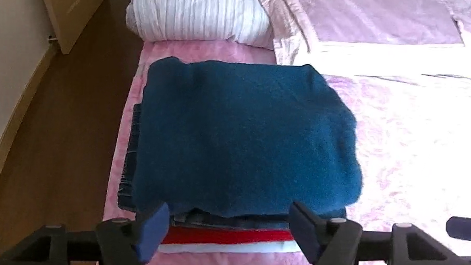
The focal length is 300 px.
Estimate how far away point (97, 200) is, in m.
1.03
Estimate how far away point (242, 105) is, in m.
0.38
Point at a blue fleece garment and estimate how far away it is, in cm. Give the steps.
Position in the image: (233, 139)
Endpoints: (139, 133), (355, 146)
Span in pixels = sqrt((355 - 139)^2 + (146 - 133)^2) = 216 px
Real span ≈ 26.3 cm
Distance from the camera = focal length * real span / span in pixels = 300 * 26.3 / 216 = 36.5 cm
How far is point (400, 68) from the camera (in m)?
0.71
